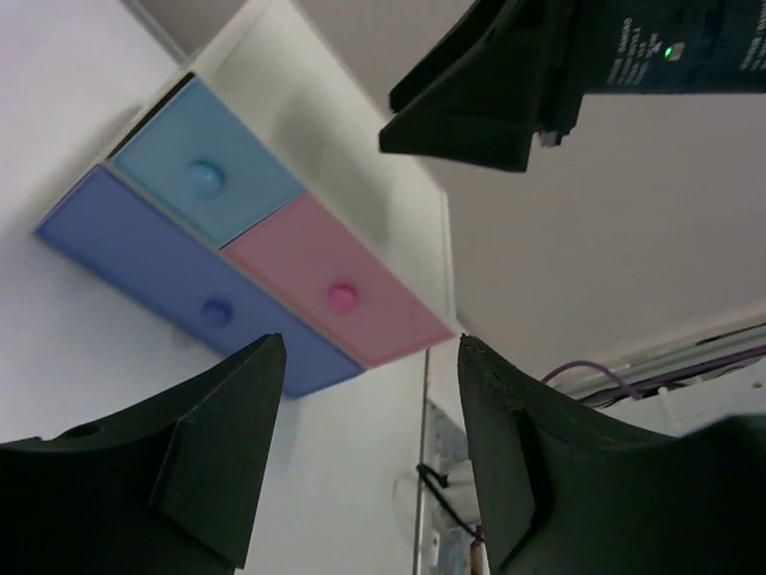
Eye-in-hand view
Would the centre of the photo get closer to the light blue drawer at (193, 158) if the light blue drawer at (193, 158) were nudged slightly leftward?
(A) yes (B) no
Answer: (B)
If a spotlight crossed the photo starting at the right edge, would it light the light blue drawer at (193, 158) after or before lighting the centre?
(A) before (B) after
Answer: (B)
